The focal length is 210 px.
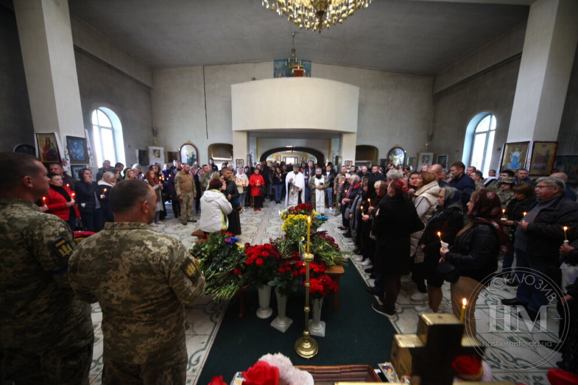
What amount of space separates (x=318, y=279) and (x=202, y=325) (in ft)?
4.99

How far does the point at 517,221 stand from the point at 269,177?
7.51 meters

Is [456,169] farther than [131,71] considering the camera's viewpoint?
No

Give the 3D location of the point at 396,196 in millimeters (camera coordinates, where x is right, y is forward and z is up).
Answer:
(1242, 2475, -50)

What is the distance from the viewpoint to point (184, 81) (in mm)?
12133

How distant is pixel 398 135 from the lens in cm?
1288

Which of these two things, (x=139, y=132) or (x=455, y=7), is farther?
(x=139, y=132)

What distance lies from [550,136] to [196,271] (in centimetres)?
918

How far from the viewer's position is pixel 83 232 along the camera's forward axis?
194 cm

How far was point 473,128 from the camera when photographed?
10.5 m

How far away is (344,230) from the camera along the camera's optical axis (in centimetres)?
599

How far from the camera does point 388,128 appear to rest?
1278cm

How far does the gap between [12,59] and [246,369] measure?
1028 cm

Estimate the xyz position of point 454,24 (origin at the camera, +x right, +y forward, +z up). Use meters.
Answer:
(6.46, 8.38, 6.56)

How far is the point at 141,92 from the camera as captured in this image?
11.5 metres

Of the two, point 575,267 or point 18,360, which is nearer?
point 18,360

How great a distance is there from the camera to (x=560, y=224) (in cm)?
241

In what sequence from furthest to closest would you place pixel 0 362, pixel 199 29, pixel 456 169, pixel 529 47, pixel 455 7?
pixel 199 29, pixel 455 7, pixel 529 47, pixel 456 169, pixel 0 362

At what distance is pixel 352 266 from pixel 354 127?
8.05 meters

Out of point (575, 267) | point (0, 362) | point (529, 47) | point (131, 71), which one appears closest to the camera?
point (0, 362)

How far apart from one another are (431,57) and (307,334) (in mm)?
13781

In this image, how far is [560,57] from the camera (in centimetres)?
562

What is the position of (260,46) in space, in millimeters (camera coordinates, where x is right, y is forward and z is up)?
(-1384, 10406, 7102)
